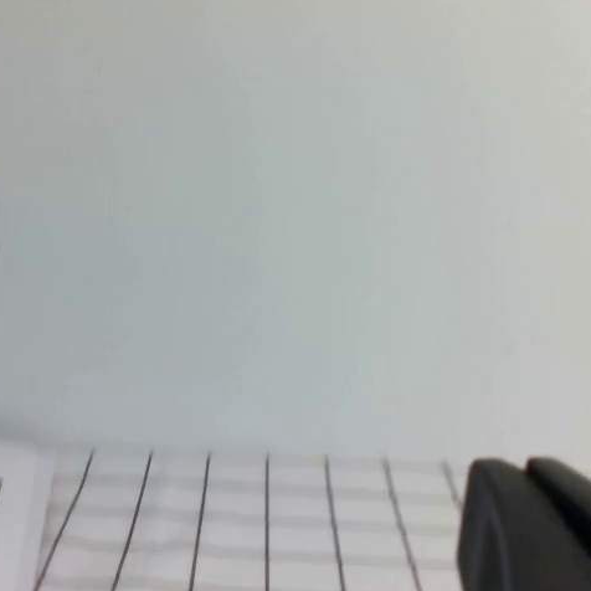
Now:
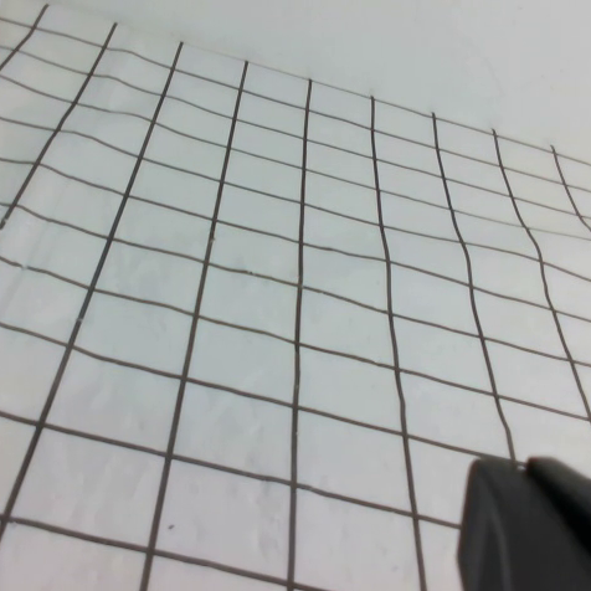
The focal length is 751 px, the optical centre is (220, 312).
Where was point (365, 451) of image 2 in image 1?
out of view
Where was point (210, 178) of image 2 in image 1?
out of view
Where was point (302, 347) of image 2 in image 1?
out of view
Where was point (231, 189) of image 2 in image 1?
out of view
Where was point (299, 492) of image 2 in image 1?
out of view
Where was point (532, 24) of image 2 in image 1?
[501, 373]
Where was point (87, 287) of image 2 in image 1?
out of view
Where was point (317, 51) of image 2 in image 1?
[325, 432]
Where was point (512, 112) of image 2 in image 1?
[514, 442]
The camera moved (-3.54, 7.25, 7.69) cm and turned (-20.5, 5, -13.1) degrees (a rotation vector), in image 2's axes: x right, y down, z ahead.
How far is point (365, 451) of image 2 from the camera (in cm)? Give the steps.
Same point in image 1: out of view, so can't triangulate
Estimated depth: about 31.2 cm
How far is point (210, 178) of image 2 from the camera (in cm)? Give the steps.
Same point in image 1: out of view, so can't triangulate
Estimated depth: about 42.0 cm
